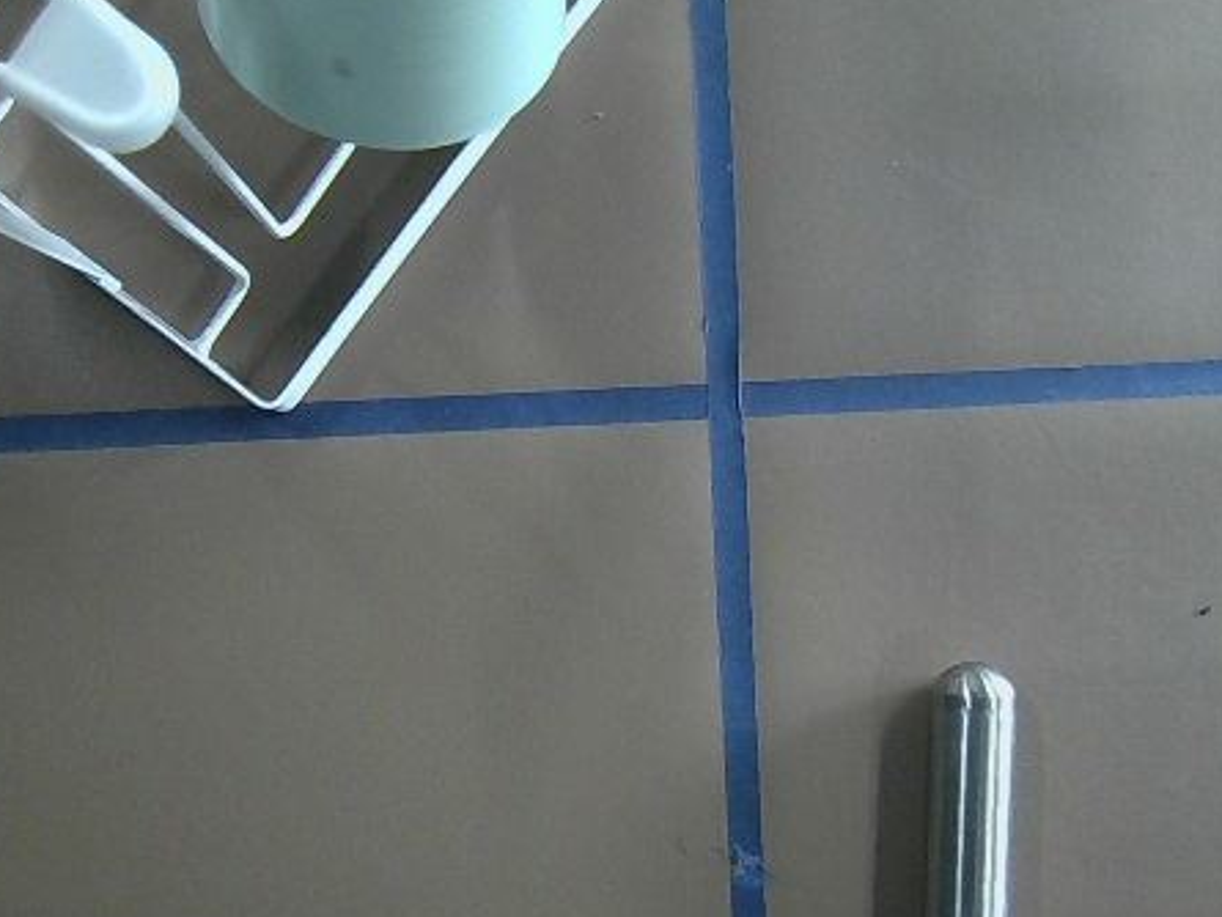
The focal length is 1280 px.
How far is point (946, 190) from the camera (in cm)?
35.4
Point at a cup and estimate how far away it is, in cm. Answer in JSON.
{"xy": [394, 64], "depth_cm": 24.0}
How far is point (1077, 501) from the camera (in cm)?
36.4
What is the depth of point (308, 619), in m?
0.356
